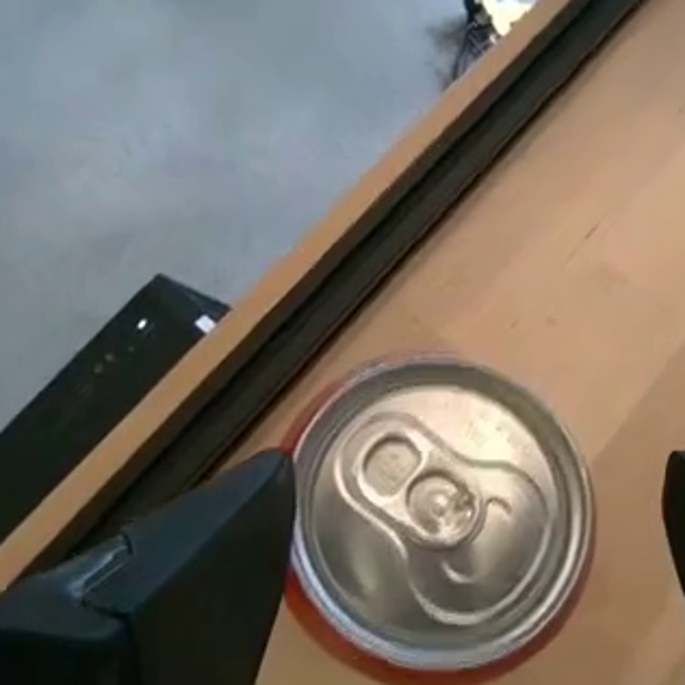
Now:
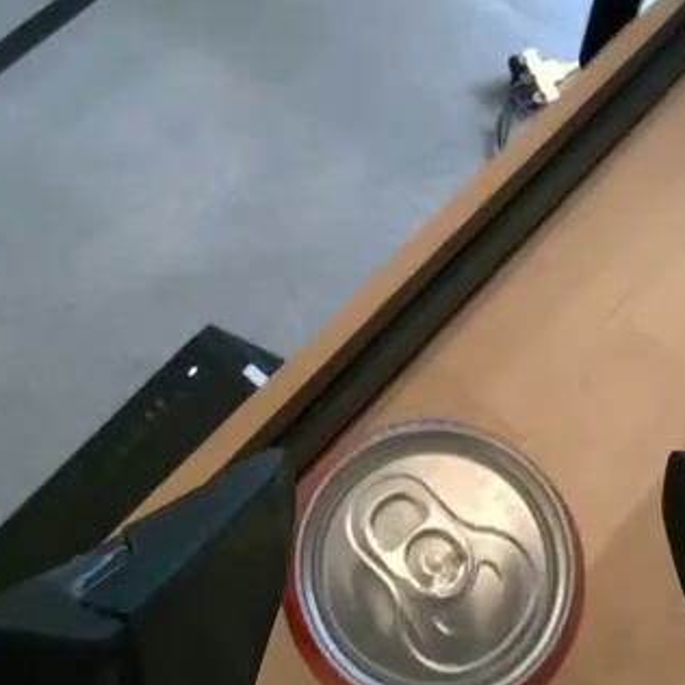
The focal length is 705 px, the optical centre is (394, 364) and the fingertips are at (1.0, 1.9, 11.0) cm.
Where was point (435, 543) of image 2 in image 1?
[438, 484]
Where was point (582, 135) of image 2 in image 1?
[535, 69]
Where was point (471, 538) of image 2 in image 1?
[477, 477]
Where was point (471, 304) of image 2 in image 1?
[429, 241]
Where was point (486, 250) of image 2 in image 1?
[441, 187]
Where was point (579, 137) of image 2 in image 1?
[533, 71]
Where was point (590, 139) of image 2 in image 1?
[544, 73]
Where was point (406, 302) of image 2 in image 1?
[357, 243]
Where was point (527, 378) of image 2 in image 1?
[492, 312]
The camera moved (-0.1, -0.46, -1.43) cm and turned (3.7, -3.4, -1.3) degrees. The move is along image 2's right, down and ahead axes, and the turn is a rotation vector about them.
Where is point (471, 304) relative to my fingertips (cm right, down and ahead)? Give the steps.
Match in image 1: (429, 241)
Lens distortion: small
With the camera's turn undone = (429, 241) rotated by (-3.7, 3.4, 1.3) degrees = (473, 288)
Shift in y = 288 - 304 = -16 px
Pixels from centre = 288 - 364 = -76 px
Depth = (focal length · move down - pixels from centre · move ahead) / shift = (705 · (-0.46) - (-76) · (-1.43)) / (-16) = (-324.3 - 108.68) / (-16) = -432.98 / (-16) = 27.1 cm
Right of the camera = (x - centre x) · depth / focal length = (471 - 394) · 27.1 / 705 = 3.0 cm
Down from the camera = (y - centre y) · depth / focal length = (304 - 364) · 27.1 / 705 = -2.3 cm
From the fingertips = (right, down, depth) - fingertips = (3.0, -2.3, 27.1) - (1.0, 1.9, 11.0) = (2.0, -4.2, 16.1) cm
Between the fingers? no
